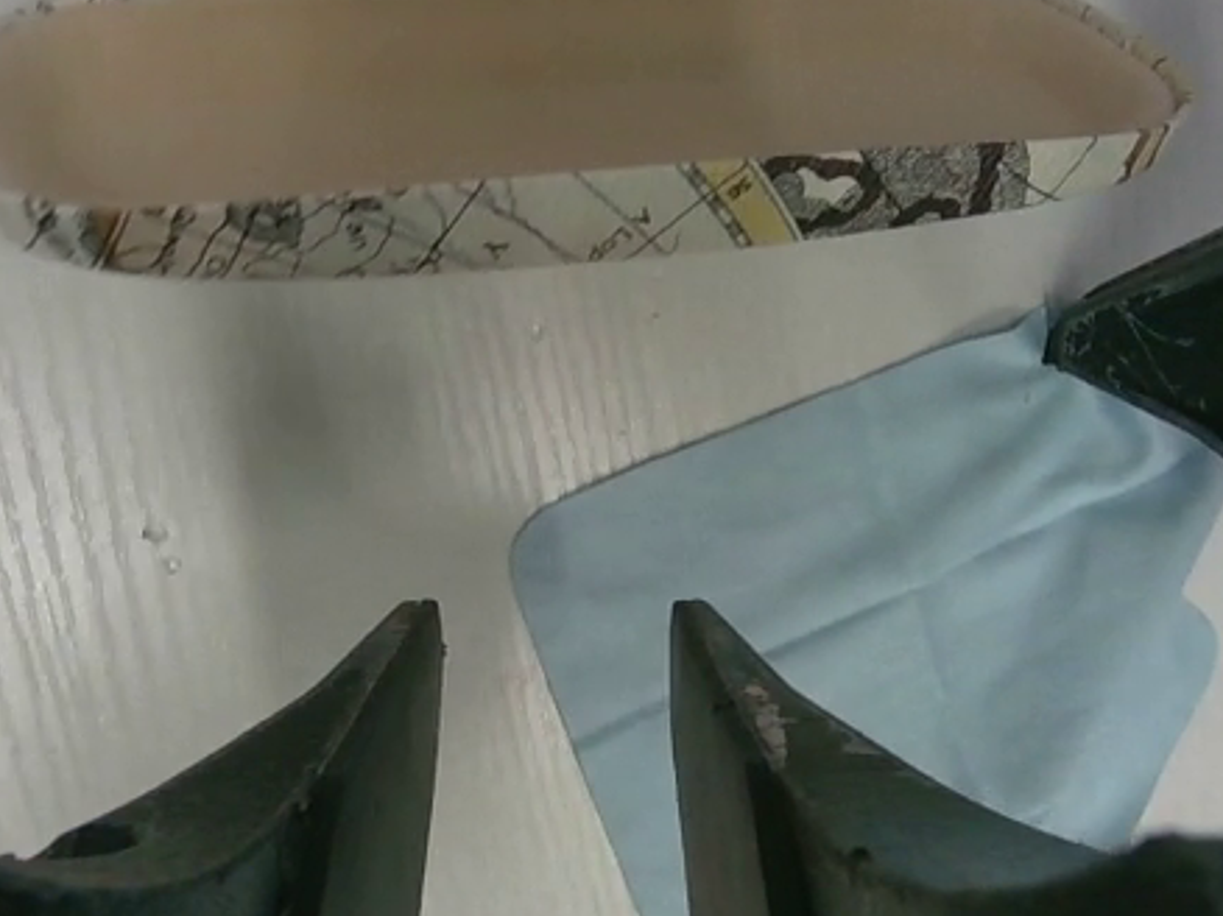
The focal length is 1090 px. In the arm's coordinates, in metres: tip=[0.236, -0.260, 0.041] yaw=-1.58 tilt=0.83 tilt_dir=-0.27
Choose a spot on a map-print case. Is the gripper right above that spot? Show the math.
Map-print case: at (386, 46)
Going straight down, the gripper lands at: (503, 587)
Error right in the picture ≈ -0.020 m
Error up in the picture ≈ 0.078 m
Picture right, in the arm's axes = (cos(yaw), sin(yaw)) = (cos(-1.58), sin(-1.58)) = (-0.009, -1.000)
Picture up, in the arm's axes = (-sin(yaw), cos(yaw)) = (1.000, -0.009)
Move = error right × picture right + error up × picture up = -0.020 × (-0.009, -1.000) + 0.078 × (1.000, -0.009) = (0.078, 0.019) m
Goal = tip + move = (0.236, -0.260) + (0.078, 0.019) = (0.314, -0.241) m
Length of the move = √(0.078² + 0.019²) = 0.080 m
Lined up (within 0.02 m)? 0.080 ≥ 0.02, so no
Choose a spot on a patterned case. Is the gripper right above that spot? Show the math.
Patterned case: at (769, 199)
Going straight down, the gripper lands at: (503, 587)
Error right in the picture ≈ 0.021 m
Error up in the picture ≈ 0.054 m
Picture right, in the arm's axes = (cos(yaw), sin(yaw)) = (cos(-1.58), sin(-1.58)) = (-0.009, -1.000)
Picture up, in the arm's axes = (-sin(yaw), cos(yaw)) = (1.000, -0.009)
Move = error right × picture right + error up × picture up = 0.021 × (-0.009, -1.000) + 0.054 × (1.000, -0.009) = (0.054, -0.021) m
Goal = tip + move = (0.236, -0.260) + (0.054, -0.021) = (0.290, -0.281) m
Length of the move = √(0.054² + (-0.021)²) = 0.058 m
Lined up (within 0.02 m)? 0.058 ≥ 0.02, so no
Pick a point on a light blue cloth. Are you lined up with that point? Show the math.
Light blue cloth: at (956, 540)
Going straight down, the gripper lands at: (503, 587)
Error right in the picture ≈ 0.085 m
Error up in the picture ≈ 0.004 m
Picture right, in the arm's axes = (cos(yaw), sin(yaw)) = (cos(-1.58), sin(-1.58)) = (-0.009, -1.000)
Picture up, in the arm's axes = (-sin(yaw), cos(yaw)) = (1.000, -0.009)
Move = error right × picture right + error up × picture up = 0.085 × (-0.009, -1.000) + 0.004 × (1.000, -0.009) = (0.003, -0.085) m
Goal = tip + move = (0.236, -0.260) + (0.003, -0.085) = (0.239, -0.345) m
Length of the move = √(0.003² + (-0.085)²) = 0.085 m
Lined up (within 0.02 m)? 0.085 ≥ 0.02, so no
